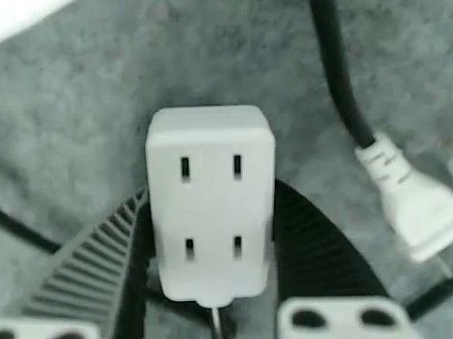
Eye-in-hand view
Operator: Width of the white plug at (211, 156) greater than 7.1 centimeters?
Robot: no
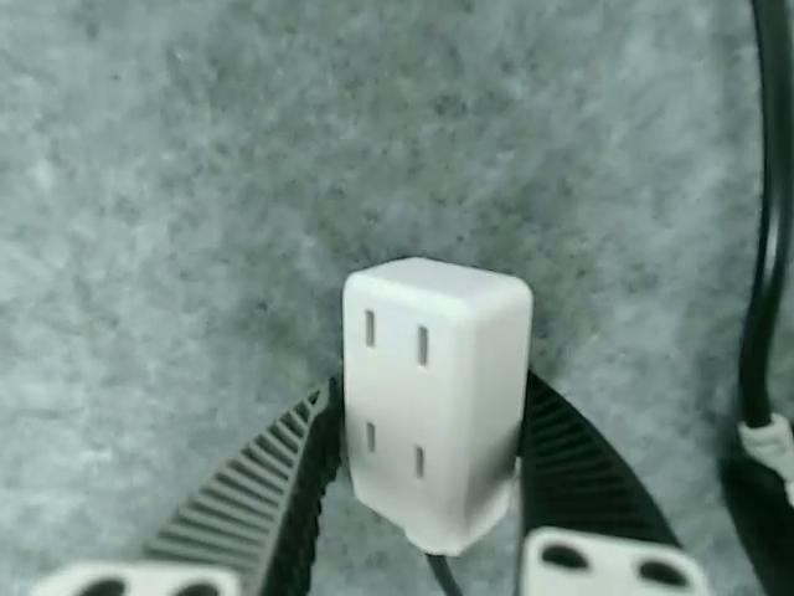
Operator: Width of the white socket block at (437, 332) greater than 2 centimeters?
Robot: yes
